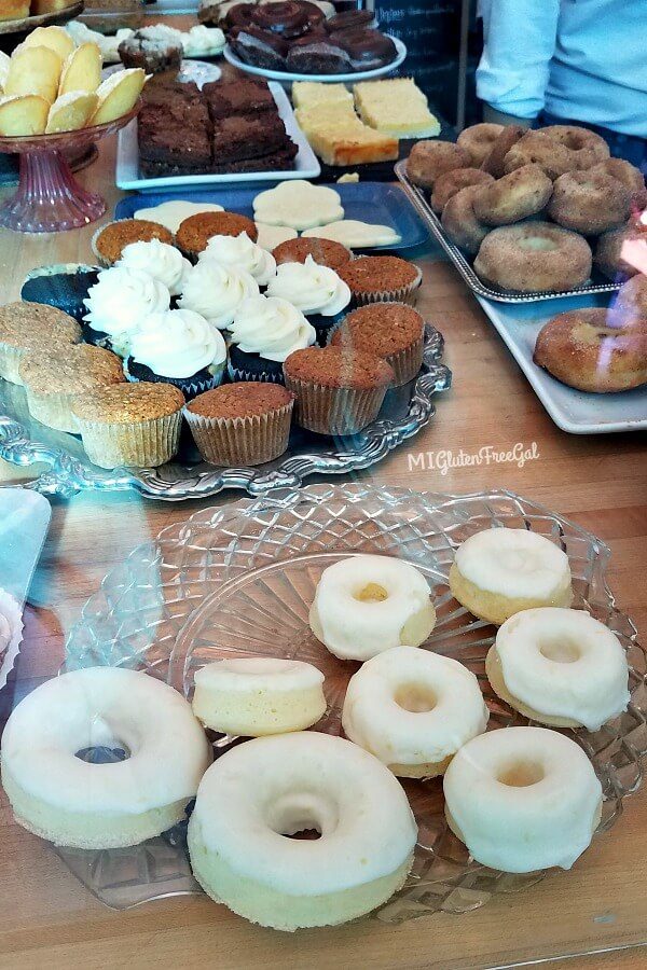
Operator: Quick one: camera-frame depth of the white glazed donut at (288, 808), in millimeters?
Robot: I'd estimate 724 millimeters.
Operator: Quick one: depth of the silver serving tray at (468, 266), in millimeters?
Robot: I'd estimate 1093 millimeters.
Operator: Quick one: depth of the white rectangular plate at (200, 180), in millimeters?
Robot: I'd estimate 1269 millimeters.
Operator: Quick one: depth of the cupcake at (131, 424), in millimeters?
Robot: I'd estimate 928 millimeters.
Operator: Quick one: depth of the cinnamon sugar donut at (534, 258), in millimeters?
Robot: I'd estimate 1042 millimeters.
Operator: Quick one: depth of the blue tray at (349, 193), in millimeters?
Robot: I'd estimate 1246 millimeters.
